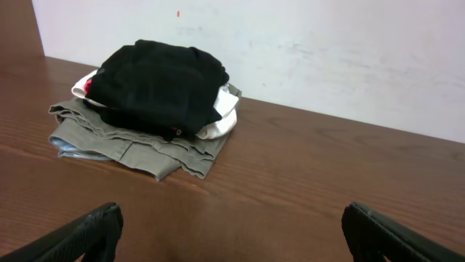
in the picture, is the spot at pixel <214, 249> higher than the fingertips No.
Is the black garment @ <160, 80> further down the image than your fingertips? No.
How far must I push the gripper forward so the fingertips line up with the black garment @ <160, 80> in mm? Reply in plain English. Depth-wise, along the approach, the black garment @ <160, 80> lies in front of the fingers by 276 millimetres.
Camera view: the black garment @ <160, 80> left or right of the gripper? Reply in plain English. In this image, the black garment @ <160, 80> sits on the gripper's left.
